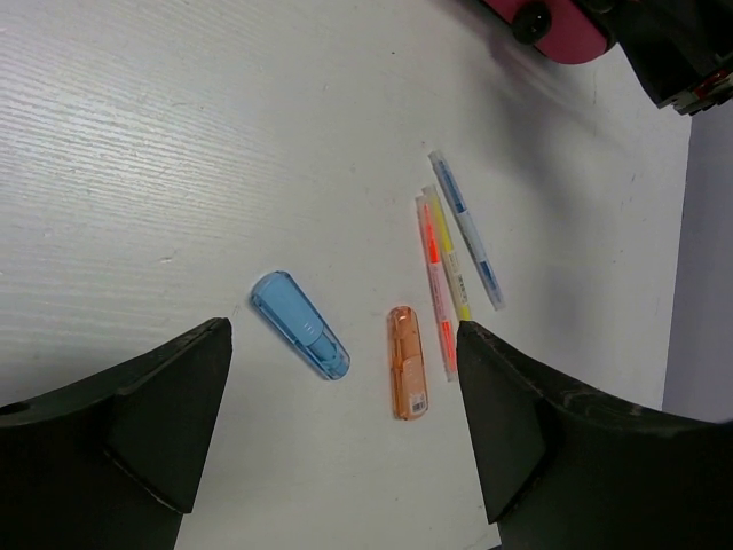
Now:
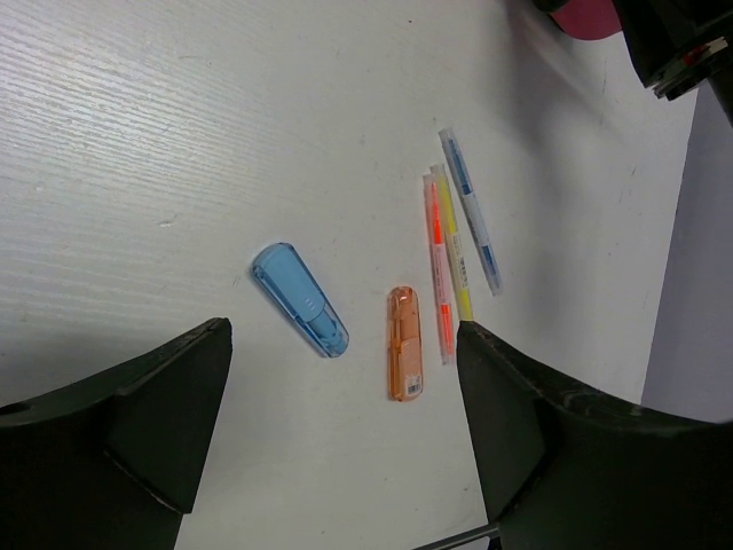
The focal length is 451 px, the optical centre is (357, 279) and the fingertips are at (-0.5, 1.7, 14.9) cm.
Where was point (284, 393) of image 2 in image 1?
[288, 416]
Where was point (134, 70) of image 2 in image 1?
[131, 120]
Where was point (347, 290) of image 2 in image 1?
[345, 313]
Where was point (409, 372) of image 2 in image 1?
[413, 391]
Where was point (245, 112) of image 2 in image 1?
[237, 150]
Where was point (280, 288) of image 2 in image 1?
[278, 314]
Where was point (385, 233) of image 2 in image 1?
[380, 255]
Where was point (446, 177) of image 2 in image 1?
[438, 197]
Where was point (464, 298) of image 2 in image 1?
[465, 314]
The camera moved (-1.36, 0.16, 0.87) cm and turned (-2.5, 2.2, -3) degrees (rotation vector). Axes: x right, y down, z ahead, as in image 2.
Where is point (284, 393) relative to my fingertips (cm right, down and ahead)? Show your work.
Match in image 1: (288, 416)
Lens distortion: small
With the camera's turn undone = (288, 416) rotated by (2.5, -2.2, 3) degrees = (265, 391)
Shift in x = 265 - 284 = -19 px
Pixels from centre = 265 - 357 = -92 px
Depth = (focal length · move right - pixels from centre · move ahead) / shift = (451 · (-1.36) - (-92) · 0.87) / (-19) = (-613.36 - (-80.04)) / (-19) = -533.32 / (-19) = 28.1 cm
Right of the camera = (x - centre x) · depth / focal length = (284 - 357) · 28.1 / 451 = -4.5 cm
Down from the camera = (y - centre y) · depth / focal length = (393 - 279) · 28.1 / 451 = 7.1 cm
From the fingertips = (right, down, depth) - fingertips = (-4.5, 7.1, 28.1) - (-0.5, 1.7, 14.9) = (-4.0, 5.4, 13.2) cm
Would closing now pinch that exact spot? no
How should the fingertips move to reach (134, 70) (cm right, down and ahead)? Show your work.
Match in image 1: (131, 120)
Lens distortion: small
With the camera's turn undone = (131, 120) rotated by (2.5, -2.2, 3) degrees = (114, 81)
Shift in x = 114 - 134 = -20 px
Pixels from centre = 114 - 357 = -243 px
Depth = (focal length · move right - pixels from centre · move ahead) / shift = (451 · (-1.36) - (-243) · 0.87) / (-20) = (-613.36 - (-211.41)) / (-20) = -401.95 / (-20) = 20.1 cm
Right of the camera ≈ -10.1 cm
Down from the camera ≈ -9.4 cm
From the fingertips = (right, down, depth) - fingertips = (-10.1, -9.4, 20.1) - (-0.5, 1.7, 14.9) = (-9.6, -11.1, 5.2) cm
Would closing now pinch that exact spot? no
